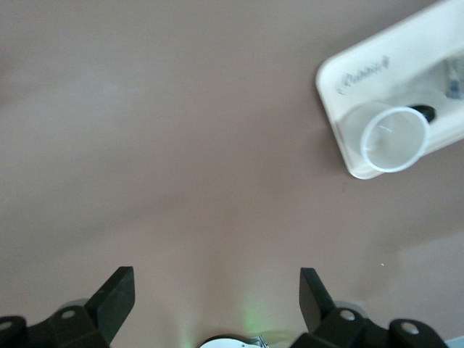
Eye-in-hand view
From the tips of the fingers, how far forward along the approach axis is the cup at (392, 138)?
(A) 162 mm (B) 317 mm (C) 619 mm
(B)
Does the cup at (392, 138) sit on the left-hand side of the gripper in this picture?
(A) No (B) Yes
(A)
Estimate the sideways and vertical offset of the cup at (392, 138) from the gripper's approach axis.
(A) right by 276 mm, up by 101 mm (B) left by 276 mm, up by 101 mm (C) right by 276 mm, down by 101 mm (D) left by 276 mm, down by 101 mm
(A)
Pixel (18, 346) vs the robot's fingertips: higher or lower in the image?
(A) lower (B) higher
(A)
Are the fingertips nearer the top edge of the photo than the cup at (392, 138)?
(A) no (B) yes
(A)
